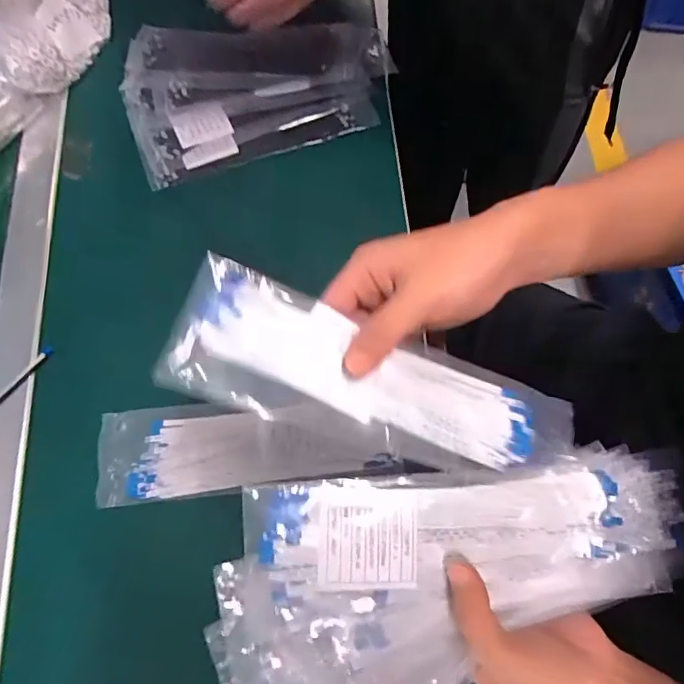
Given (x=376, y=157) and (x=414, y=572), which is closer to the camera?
(x=414, y=572)

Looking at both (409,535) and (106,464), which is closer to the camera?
(409,535)

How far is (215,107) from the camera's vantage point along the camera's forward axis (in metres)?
0.568

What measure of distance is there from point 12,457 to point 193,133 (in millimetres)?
358

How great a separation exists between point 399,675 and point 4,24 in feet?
2.235

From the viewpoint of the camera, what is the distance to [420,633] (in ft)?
0.868

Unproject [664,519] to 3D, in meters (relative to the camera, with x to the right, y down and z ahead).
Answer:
(0.206, 0.113, 0.302)

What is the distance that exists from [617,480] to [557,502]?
0.046m

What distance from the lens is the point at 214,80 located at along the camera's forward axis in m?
0.574

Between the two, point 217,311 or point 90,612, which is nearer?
point 217,311

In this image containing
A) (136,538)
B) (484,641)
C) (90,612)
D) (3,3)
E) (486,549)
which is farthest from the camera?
(3,3)

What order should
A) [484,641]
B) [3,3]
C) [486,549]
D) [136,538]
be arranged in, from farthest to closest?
[3,3], [136,538], [486,549], [484,641]

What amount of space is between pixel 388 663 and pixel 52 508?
30.8 centimetres

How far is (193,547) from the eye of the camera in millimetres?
420

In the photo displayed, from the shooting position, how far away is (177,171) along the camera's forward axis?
0.544 metres

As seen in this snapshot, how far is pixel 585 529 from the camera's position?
0.291m

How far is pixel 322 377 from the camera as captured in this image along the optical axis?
0.955 ft

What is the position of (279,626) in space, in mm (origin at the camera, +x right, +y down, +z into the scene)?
(-33, 150, 256)

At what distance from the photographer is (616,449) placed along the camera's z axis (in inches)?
13.04

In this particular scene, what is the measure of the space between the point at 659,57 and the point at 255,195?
1.732 metres

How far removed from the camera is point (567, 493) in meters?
0.297

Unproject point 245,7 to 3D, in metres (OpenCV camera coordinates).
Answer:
(-0.088, -0.309, 0.515)
